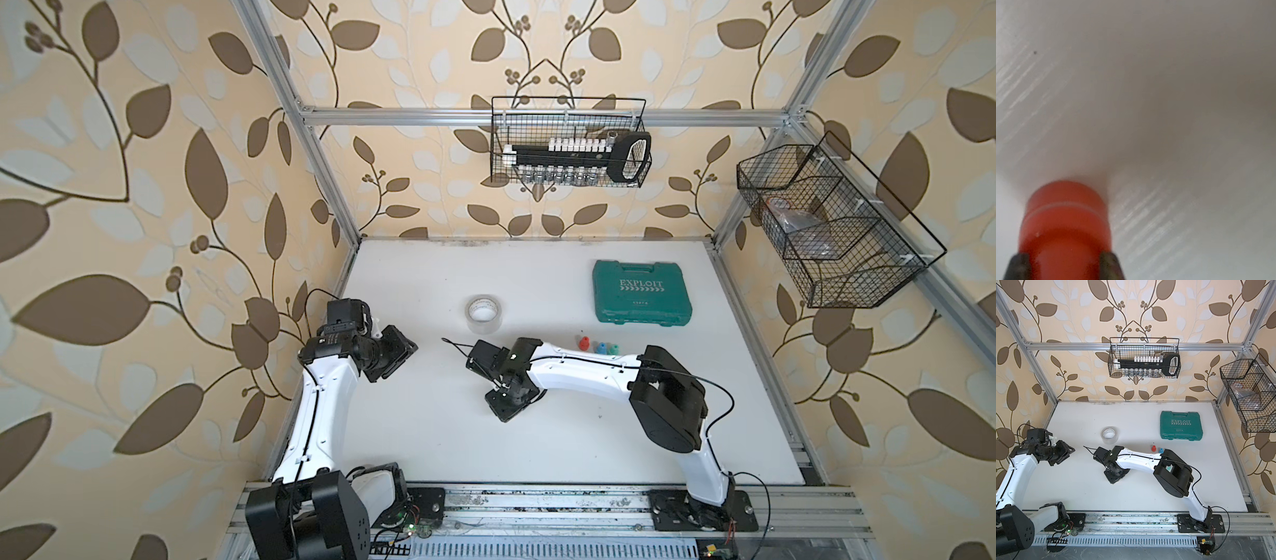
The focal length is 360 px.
Am I right that the spot at (1104, 127) is closer to the camera than the spot at (1160, 247), or not?
yes
What distance separates the spot at (1171, 4) from the camera?
Estimated at 8.7 centimetres.
Can you tell how far the spot at (1146, 105) is from the camera?
The camera is 10.0 centimetres from the spot at (1146, 105).
what is distance of the spot at (1241, 165) to the camera
11.5 centimetres from the camera.
Estimate how far from the lens the spot at (1094, 212) is.
The spot at (1094, 212) sits about 10.3 centimetres away.
For the log: distance between the spot at (1104, 127) and the spot at (1160, 247)?
The distance is about 4.6 centimetres.
